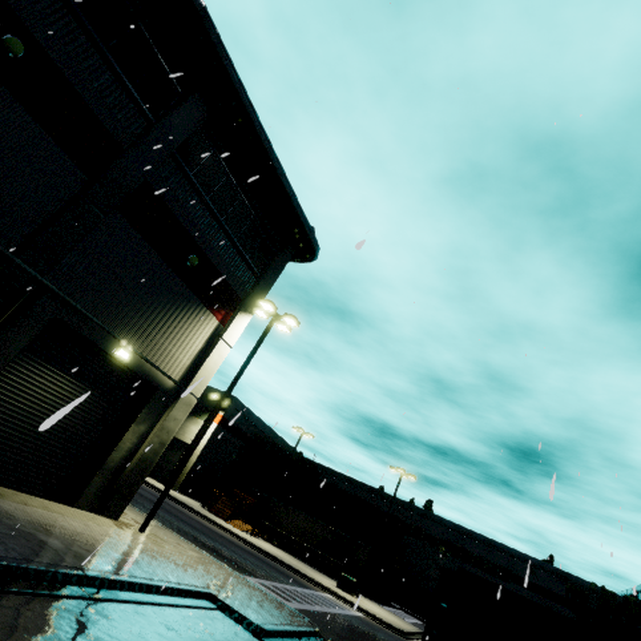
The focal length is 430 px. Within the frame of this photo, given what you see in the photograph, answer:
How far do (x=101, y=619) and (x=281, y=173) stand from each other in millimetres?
15021

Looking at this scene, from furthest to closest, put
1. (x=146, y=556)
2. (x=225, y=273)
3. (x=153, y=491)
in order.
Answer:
(x=153, y=491), (x=225, y=273), (x=146, y=556)

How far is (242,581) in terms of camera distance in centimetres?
1758

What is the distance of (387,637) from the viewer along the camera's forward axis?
24.9 m

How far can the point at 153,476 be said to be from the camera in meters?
49.1

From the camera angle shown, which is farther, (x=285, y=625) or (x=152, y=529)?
(x=152, y=529)

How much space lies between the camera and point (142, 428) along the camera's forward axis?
1696 cm

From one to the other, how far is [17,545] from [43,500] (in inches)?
211

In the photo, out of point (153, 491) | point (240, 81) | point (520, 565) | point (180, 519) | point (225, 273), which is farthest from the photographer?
point (520, 565)

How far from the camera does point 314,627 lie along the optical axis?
1597 centimetres

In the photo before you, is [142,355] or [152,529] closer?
[142,355]

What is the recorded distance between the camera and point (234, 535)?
35.6m

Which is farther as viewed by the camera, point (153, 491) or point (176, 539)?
point (153, 491)

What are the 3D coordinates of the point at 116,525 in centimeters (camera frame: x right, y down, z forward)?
(-686, 688, 1587)

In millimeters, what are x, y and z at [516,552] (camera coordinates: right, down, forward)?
(23717, 27587, 51514)

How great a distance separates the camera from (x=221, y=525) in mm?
36339

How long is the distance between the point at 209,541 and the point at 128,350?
15547 millimetres

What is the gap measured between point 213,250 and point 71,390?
271 inches

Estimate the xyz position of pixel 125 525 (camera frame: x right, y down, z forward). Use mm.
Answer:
(-6885, 7243, 16678)

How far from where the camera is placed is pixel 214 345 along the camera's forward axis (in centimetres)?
1876

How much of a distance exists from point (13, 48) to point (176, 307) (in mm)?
8919

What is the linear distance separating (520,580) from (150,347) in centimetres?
5335

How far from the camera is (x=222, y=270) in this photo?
60.0 ft
